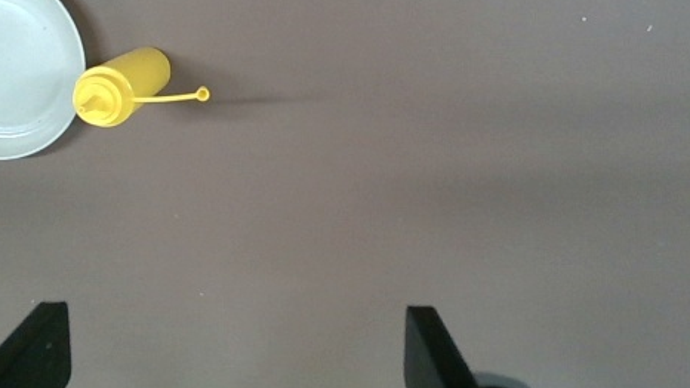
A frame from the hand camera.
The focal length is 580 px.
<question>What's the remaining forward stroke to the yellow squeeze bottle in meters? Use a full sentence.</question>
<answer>Ignoring sideways offset, the yellow squeeze bottle is ahead of the fingertips along the approach axis by 0.276 metres.</answer>
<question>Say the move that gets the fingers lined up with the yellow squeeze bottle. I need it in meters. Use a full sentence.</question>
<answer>Lining the jaws up with the yellow squeeze bottle requires a translation of 0.111 metres to the left and 0.044 metres up.</answer>
